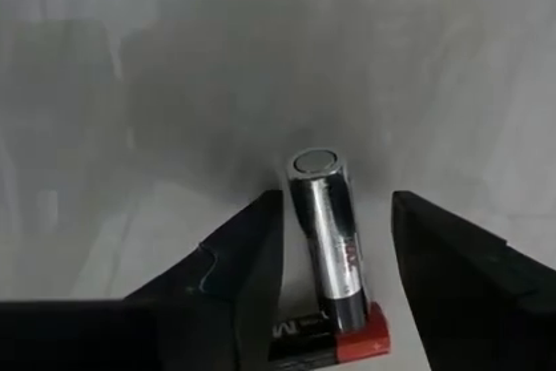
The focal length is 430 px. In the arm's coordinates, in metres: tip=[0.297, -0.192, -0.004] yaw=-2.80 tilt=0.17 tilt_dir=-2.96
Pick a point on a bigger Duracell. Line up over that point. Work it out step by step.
Bigger Duracell: at (319, 186)
Spot straight below the gripper: (336, 207)
Offset right in the image ≈ -0.007 m
Offset up in the image ≈ 0.011 m
Image right, in the arm's axes = (cos(yaw), sin(yaw)) = (cos(-2.80), sin(-2.80)) = (-0.942, -0.335)
Image up, in the arm's axes = (-sin(yaw), cos(yaw)) = (0.335, -0.942)
Move = offset right × image right + offset up × image up = -0.007 × (-0.942, -0.335) + 0.011 × (0.335, -0.942) = (0.010, -0.008) m
Goal = tip + move = (0.297, -0.192) + (0.010, -0.008) = (0.307, -0.200) m
Distance to move = √(0.010² + (-0.008)²) = 0.013 m
Lined up already (within 0.02 m)? 0.013 < 0.02, so yes
